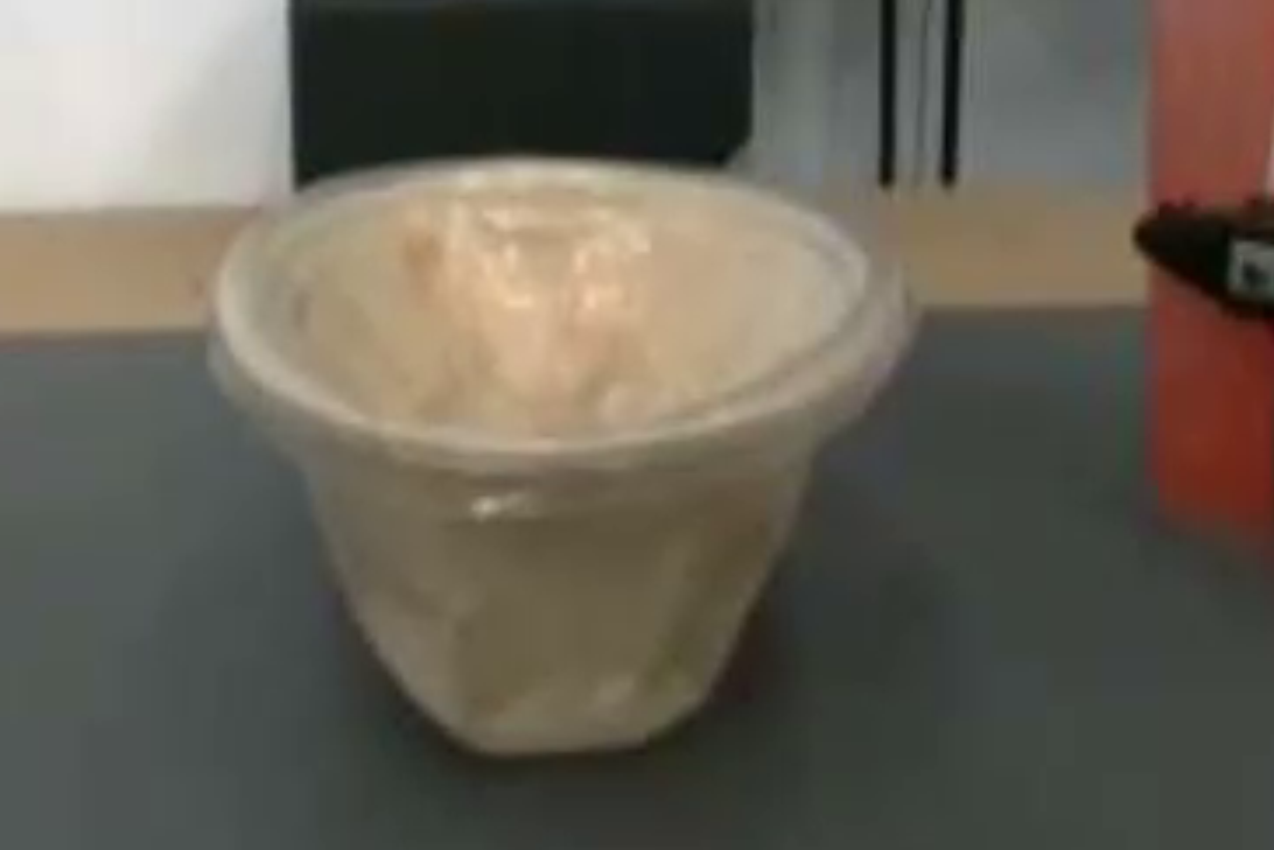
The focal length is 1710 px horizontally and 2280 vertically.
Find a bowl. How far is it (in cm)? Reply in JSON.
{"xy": [540, 554], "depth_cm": 31.0}
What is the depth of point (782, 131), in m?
2.988
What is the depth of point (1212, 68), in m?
0.426
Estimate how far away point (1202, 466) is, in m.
0.449
